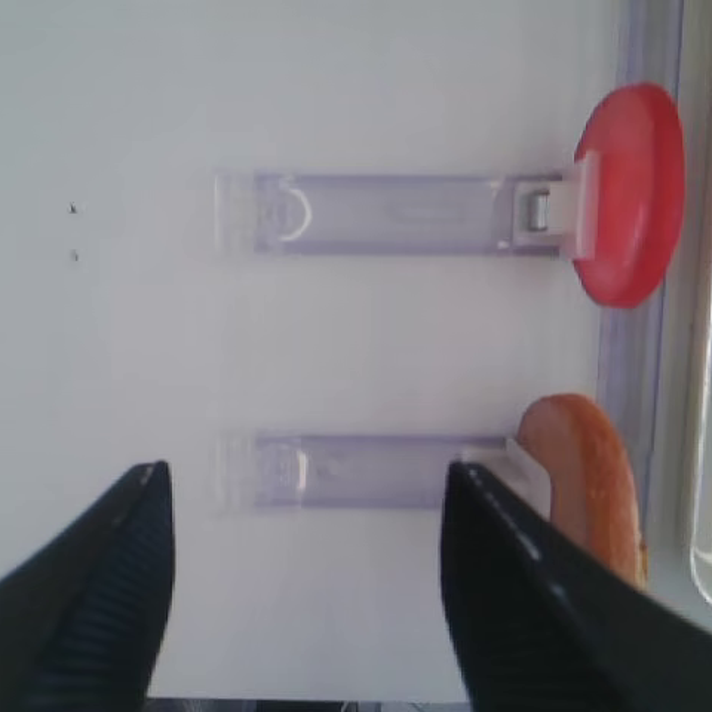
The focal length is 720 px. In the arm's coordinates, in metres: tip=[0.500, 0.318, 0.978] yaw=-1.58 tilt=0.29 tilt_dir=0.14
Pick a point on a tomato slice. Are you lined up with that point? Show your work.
Tomato slice: pixel (631, 195)
Going straight down, the gripper lands at: (320, 346)
Error right in the picture ~ 0.102 m
Error up in the picture ~ 0.058 m
Picture right, in the arm's axes = (cos(yaw), sin(yaw)) = (cos(-1.58), sin(-1.58)) = (-0.009, -1.000)
Picture up, in the arm's axes = (-sin(yaw), cos(yaw)) = (1.000, -0.009)
Move = error right * picture right + error up * picture up = 0.102 * (-0.009, -1.000) + 0.058 * (1.000, -0.009) = (0.057, -0.103) m
Target = tip + move = (0.500, 0.318) + (0.057, -0.103) = (0.557, 0.215) m
Distance to move = sqrt(0.057**2 + (-0.103)**2) = 0.118 m
Lined up (within 0.02 m)? 0.118 >= 0.02, so no
